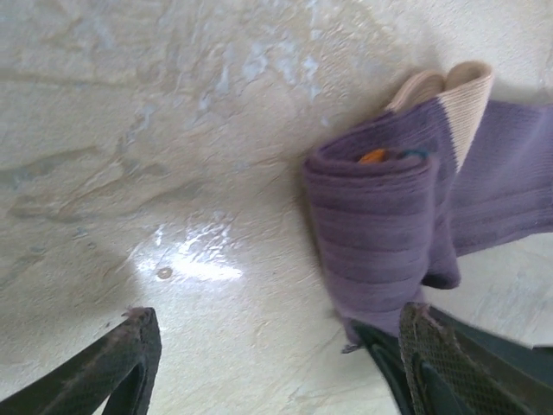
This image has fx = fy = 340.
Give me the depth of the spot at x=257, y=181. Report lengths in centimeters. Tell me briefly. Around 11.7 cm.
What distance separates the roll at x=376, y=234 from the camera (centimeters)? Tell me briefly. I'd estimate 10.5 cm.
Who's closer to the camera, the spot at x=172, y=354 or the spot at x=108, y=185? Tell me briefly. That would be the spot at x=108, y=185.
